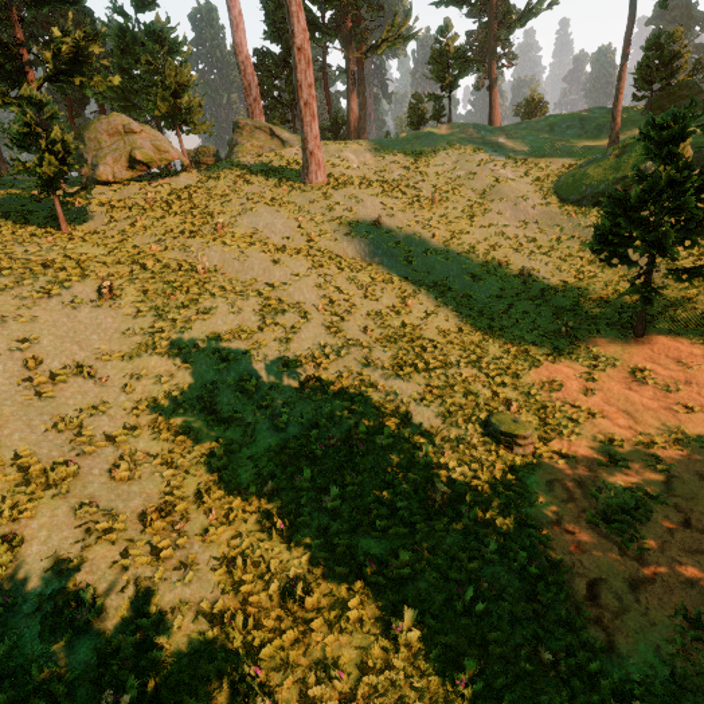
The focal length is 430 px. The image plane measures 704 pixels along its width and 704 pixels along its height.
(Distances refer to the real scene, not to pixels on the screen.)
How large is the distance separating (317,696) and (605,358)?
1582cm

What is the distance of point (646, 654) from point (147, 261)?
64.2 ft

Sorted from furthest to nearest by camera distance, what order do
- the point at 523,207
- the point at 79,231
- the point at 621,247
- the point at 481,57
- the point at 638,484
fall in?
the point at 481,57
the point at 523,207
the point at 79,231
the point at 621,247
the point at 638,484

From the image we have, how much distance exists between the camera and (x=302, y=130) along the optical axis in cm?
2624

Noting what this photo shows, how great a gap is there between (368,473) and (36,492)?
788 cm

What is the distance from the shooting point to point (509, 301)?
21.4 m

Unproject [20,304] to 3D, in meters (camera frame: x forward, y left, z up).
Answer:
(13.74, 11.02, 1.61)

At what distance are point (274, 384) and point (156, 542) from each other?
238 inches

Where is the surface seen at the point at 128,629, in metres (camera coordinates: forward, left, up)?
(7.70, 3.97, -4.89)

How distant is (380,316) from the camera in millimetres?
18830

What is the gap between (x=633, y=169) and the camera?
56.7 ft

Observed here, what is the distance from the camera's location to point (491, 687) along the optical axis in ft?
25.8

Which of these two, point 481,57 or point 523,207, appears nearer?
point 523,207

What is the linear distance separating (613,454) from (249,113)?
40927 mm

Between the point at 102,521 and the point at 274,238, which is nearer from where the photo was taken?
the point at 102,521

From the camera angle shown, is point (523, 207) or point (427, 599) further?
point (523, 207)

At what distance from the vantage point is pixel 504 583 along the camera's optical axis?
32.1 ft

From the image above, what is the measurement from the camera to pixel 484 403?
15306 millimetres

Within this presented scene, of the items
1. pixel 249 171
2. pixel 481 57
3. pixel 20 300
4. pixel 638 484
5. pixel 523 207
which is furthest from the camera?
pixel 481 57

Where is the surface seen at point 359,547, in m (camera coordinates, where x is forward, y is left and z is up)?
(9.68, -0.14, -4.26)

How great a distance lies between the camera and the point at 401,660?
8189 millimetres

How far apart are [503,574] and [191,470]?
787 cm

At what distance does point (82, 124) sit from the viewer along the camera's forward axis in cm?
6870
